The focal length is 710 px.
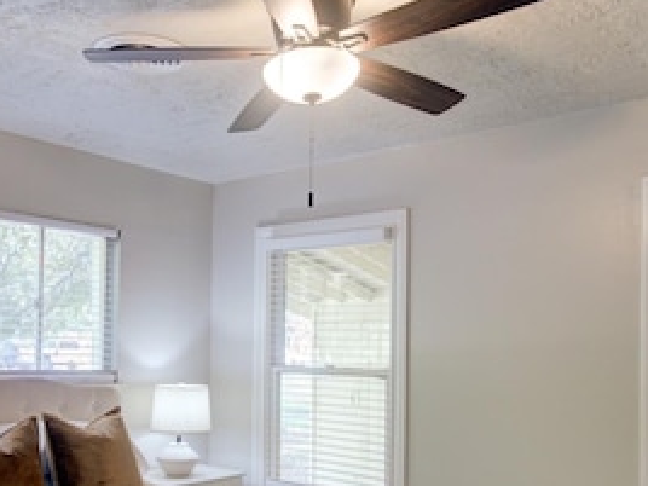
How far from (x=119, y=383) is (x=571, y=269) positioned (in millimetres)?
2556

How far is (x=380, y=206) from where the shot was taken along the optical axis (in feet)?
13.3

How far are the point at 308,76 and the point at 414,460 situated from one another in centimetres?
240

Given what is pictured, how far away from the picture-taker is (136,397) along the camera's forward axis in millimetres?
4206

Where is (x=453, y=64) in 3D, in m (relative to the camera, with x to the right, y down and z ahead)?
(0.48, -0.67, 2.93)

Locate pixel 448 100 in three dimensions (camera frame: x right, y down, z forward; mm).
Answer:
(390, -449, 2447)

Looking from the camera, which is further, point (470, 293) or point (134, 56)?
point (470, 293)

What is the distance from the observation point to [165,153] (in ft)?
13.5

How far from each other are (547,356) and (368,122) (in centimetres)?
142

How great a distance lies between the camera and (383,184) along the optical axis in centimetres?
408

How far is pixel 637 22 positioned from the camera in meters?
2.65

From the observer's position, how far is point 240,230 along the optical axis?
15.4 ft

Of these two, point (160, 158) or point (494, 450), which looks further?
point (160, 158)

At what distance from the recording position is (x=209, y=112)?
11.2ft

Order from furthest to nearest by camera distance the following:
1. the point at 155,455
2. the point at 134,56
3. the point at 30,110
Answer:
1. the point at 155,455
2. the point at 30,110
3. the point at 134,56

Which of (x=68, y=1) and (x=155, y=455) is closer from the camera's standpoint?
(x=68, y=1)

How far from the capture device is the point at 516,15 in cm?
256

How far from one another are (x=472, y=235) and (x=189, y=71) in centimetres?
167

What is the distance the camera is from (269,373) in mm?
4394

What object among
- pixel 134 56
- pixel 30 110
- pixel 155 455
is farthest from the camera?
pixel 155 455

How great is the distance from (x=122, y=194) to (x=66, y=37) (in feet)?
5.70

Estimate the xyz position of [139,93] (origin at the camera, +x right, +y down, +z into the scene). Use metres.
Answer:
(-0.82, -0.64, 3.14)

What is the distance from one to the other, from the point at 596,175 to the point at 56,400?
9.32 feet
